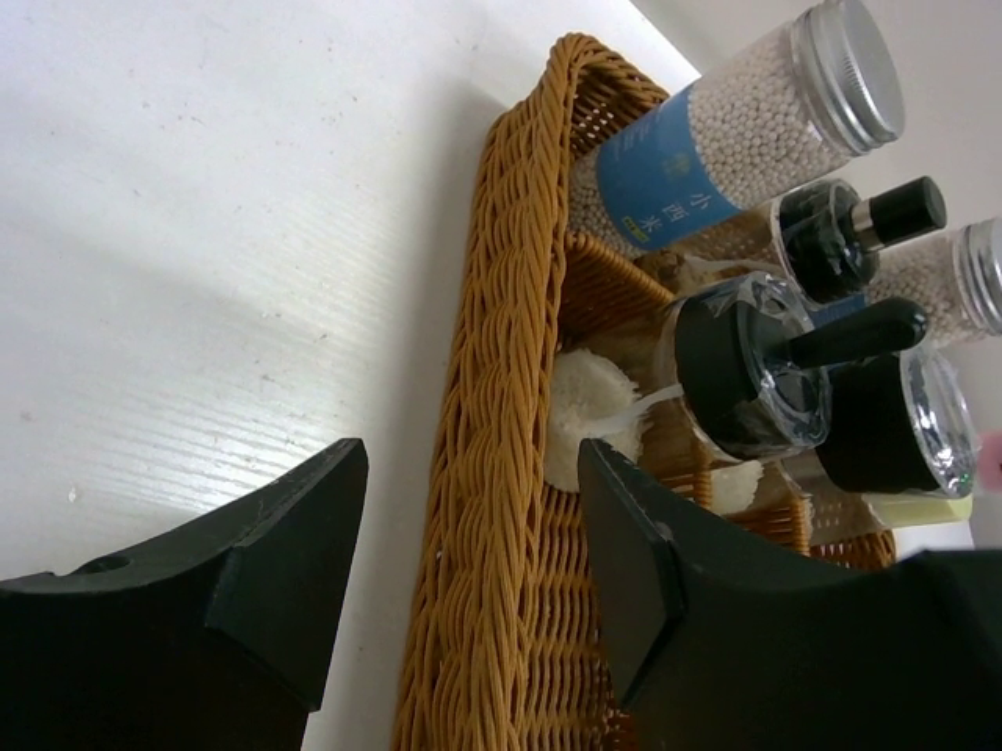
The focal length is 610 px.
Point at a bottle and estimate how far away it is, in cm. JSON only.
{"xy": [808, 100], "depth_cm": 21.3}
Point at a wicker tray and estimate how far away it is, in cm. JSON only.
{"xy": [506, 671], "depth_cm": 17.0}
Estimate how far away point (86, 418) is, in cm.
17.4
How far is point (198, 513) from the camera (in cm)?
18.6
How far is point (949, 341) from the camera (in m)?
0.314
